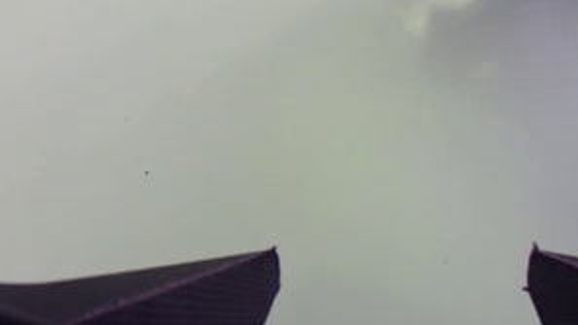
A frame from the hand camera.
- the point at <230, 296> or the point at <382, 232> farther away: point at <382, 232>
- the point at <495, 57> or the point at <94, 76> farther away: point at <94, 76>
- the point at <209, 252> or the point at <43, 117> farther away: point at <43, 117>
